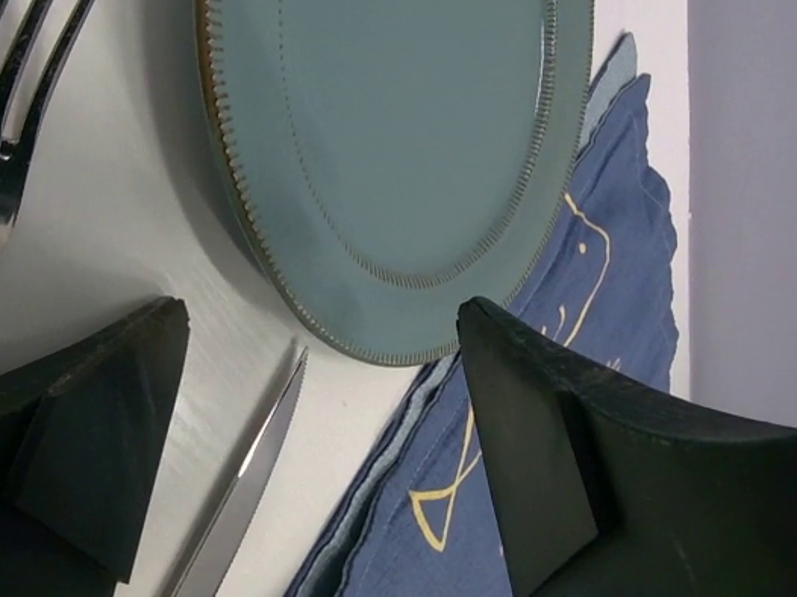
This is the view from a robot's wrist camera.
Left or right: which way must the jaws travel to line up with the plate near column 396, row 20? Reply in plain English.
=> Right, no doubt.
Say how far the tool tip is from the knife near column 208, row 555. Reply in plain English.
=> Estimated at 8.4 cm.
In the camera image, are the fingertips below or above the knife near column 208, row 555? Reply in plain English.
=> The fingertips appear above the knife near column 208, row 555 in the camera image.
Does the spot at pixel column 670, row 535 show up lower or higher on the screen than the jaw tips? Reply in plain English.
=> In the photo, the spot at pixel column 670, row 535 appears lower than the jaw tips.
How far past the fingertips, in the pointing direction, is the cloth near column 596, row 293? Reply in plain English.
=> Estimated 12.3 cm.
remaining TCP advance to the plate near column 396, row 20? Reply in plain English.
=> Approx. 10.0 cm.
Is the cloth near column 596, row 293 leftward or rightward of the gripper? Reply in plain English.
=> My answer: right.
